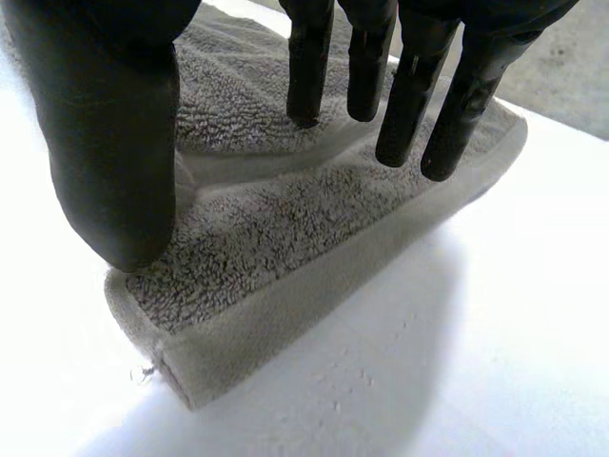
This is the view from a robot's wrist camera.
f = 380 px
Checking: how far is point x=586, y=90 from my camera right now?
48.5cm.
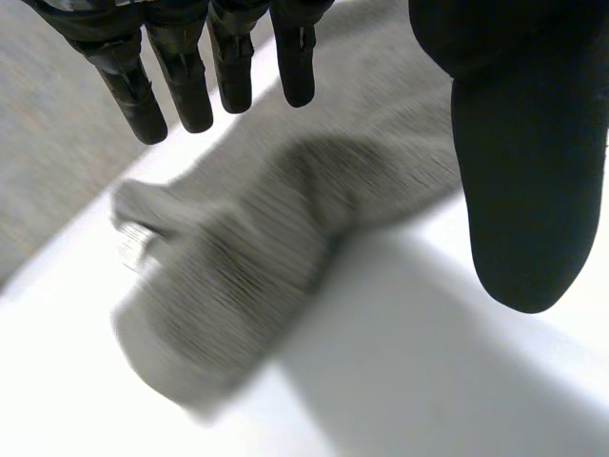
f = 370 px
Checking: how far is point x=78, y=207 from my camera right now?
65.5cm.
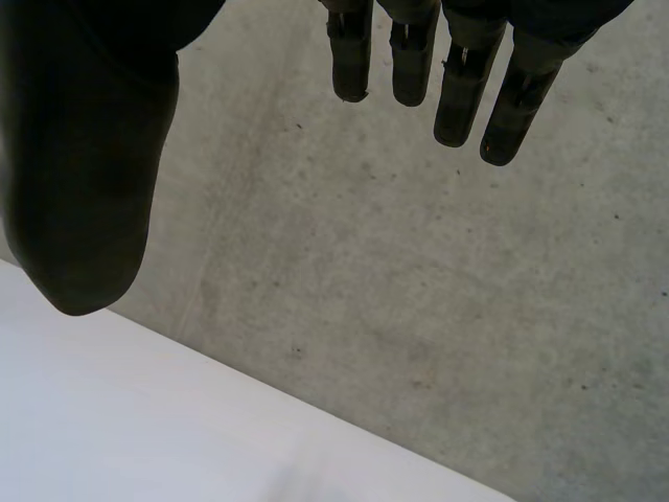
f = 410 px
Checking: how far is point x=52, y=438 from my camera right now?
42.7cm.
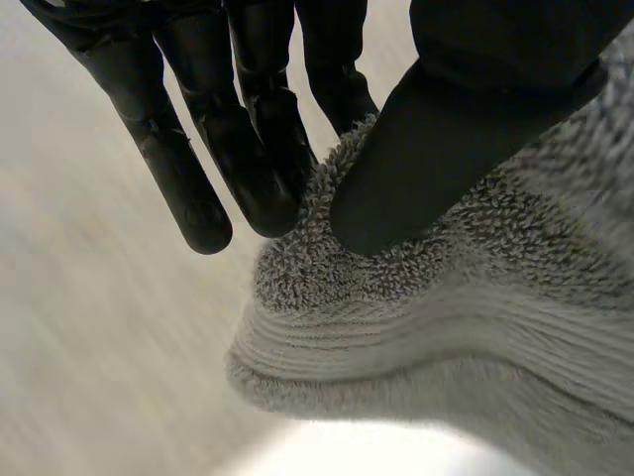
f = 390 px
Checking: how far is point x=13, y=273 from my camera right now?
49.6cm.
